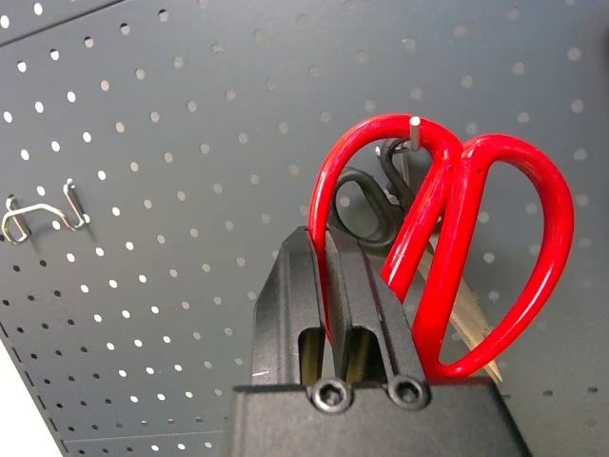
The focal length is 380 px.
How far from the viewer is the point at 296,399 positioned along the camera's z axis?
2.41 inches

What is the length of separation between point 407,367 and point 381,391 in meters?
0.012

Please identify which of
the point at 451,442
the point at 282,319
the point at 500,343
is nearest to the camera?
the point at 451,442

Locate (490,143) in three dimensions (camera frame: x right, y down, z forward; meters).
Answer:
(0.057, -0.027, 0.115)

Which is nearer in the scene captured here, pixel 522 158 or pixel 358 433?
pixel 358 433

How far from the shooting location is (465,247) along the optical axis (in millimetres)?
106

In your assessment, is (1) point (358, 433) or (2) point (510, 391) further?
(2) point (510, 391)

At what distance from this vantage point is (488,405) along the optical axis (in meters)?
0.062

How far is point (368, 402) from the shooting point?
0.202 ft

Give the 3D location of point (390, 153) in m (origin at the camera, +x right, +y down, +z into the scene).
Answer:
(0.048, -0.043, 0.210)

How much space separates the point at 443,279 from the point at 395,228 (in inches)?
4.44

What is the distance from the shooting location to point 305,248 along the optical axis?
111mm

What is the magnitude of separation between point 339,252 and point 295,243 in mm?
15

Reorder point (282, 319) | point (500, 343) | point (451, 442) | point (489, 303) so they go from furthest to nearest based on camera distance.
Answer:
point (489, 303)
point (500, 343)
point (282, 319)
point (451, 442)

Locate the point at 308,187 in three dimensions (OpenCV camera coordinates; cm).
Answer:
(0.2, -2.7, 23.6)

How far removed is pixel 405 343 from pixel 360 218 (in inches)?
6.38

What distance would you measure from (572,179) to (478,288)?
8.1 cm

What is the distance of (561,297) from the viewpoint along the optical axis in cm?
22.4

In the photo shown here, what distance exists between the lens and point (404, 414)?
2.37 inches

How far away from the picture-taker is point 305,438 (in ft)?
0.183

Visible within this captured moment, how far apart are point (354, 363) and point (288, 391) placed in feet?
0.093

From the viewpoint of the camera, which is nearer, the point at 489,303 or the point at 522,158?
the point at 522,158

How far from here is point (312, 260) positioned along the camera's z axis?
10.4 centimetres
